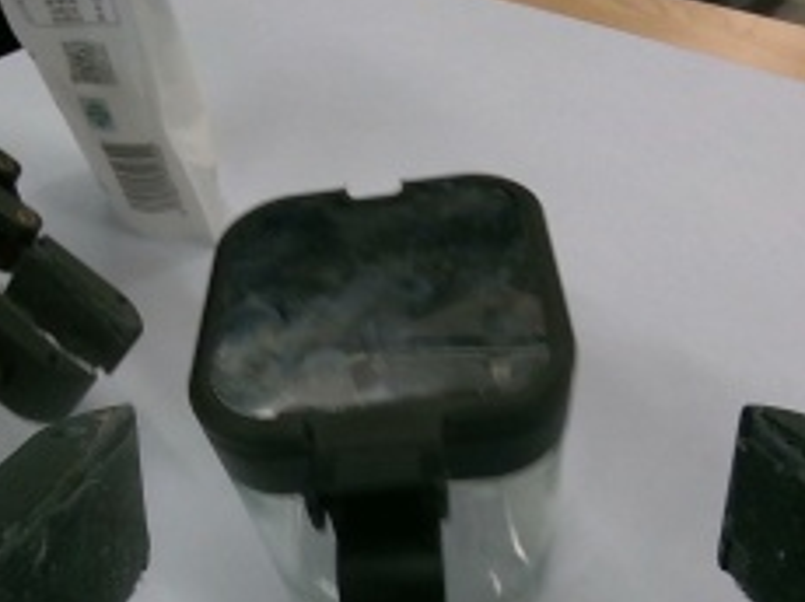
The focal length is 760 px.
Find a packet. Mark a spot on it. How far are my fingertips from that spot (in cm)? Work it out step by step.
Where the fingertips would meet: at (433, 449), depth ~ 11.2 cm
Packet: at (99, 29), depth ~ 25.5 cm
Forward = object depth - fingertip depth = 25.5 - 11.2 = 14.3 cm
Right of the fingertips ~ -10.1 cm
Down from the fingertips ~ -13.3 cm
Distance = sqrt(forward**2 + right**2 + down**2) = sqrt(14.3**2 + (-10.1)**2 + (-13.3)**2) = 22.0 cm
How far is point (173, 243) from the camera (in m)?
0.32
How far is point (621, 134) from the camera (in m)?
0.33
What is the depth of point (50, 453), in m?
0.08
